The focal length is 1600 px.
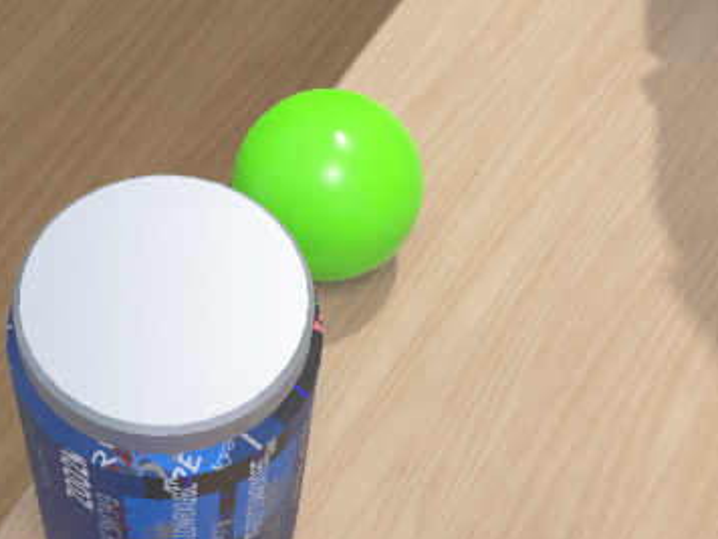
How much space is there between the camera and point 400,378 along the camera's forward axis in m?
0.585

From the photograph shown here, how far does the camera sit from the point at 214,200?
43.6 cm

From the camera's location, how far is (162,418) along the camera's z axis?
1.312 ft

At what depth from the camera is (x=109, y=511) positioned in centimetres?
43.8

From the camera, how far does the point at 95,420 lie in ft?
1.312

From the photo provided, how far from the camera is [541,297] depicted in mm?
608

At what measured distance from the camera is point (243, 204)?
43.6 cm

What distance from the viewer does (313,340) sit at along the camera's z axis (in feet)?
1.430
